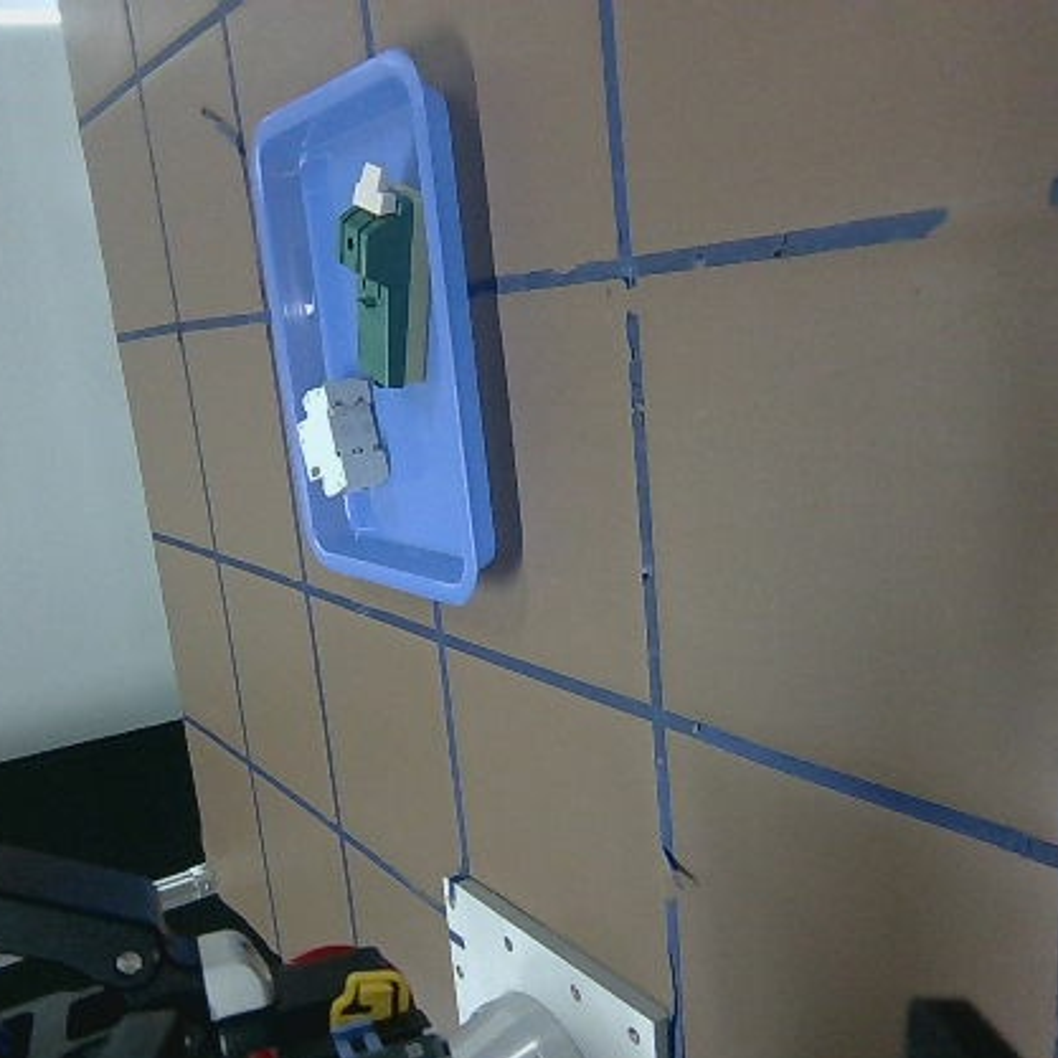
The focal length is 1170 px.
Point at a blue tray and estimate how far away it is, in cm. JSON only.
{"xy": [412, 534], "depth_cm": 84.6}
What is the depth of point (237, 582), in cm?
121.8
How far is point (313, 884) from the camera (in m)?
1.218
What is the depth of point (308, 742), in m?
1.140
